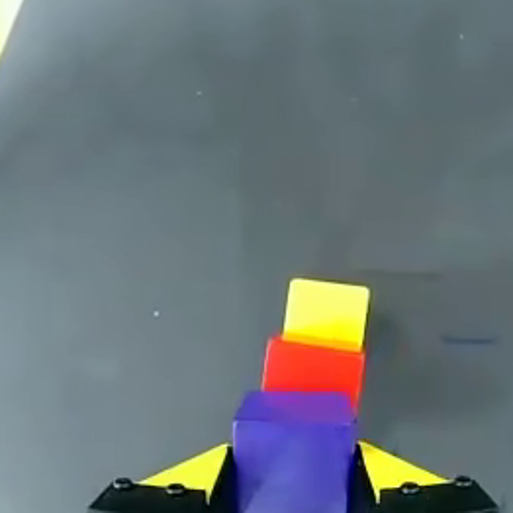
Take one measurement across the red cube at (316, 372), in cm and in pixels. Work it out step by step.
True size ≈ 3.1 cm
Edges: (266, 364), (360, 379)
Size in the image = √((360 − 266)² + (379 − 364)²) = 95 px
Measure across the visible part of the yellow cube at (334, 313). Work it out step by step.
True size ≈ 3.0 cm
Edges: (287, 308), (367, 318)
Size in the image = √((367 − 287)² + (318 − 308)²) = 81 px
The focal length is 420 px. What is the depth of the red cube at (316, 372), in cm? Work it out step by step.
Distance from the camera = focal length × true size ÷ size in the image = 420 × 3.1 ÷ 95 = 13.7 cm
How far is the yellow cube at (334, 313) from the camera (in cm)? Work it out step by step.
Distance from the camera = focal length × true size ÷ size in the image = 420 × 3.0 ÷ 81 = 15.6 cm
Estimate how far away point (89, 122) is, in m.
0.26
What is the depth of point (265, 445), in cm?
9.2
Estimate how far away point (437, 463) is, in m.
0.24
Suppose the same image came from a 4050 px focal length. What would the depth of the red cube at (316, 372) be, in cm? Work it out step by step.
Distance from the camera = focal length × true size ÷ size in the image = 4050 × 3.1 ÷ 95 = 132.2 cm
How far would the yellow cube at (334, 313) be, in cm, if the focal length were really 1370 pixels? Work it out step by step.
Distance from the camera = focal length × true size ÷ size in the image = 1370 × 3.0 ÷ 81 = 50.7 cm
